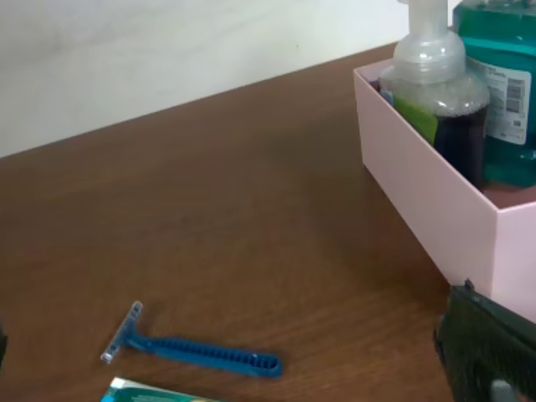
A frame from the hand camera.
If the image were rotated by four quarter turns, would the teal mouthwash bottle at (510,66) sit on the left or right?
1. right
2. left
1
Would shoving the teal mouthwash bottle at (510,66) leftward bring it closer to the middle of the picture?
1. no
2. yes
2
